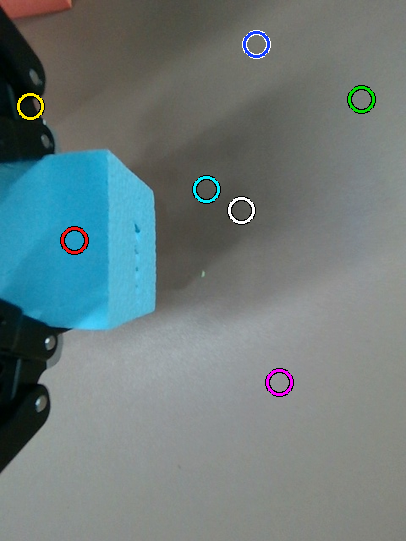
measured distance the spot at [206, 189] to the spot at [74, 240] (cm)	11.3
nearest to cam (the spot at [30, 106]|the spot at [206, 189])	spot at [30, 106]
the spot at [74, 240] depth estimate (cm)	10.6
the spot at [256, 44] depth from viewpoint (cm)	19.9
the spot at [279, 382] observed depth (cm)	19.8
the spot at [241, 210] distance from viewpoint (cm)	20.0
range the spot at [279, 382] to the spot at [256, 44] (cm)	20.7
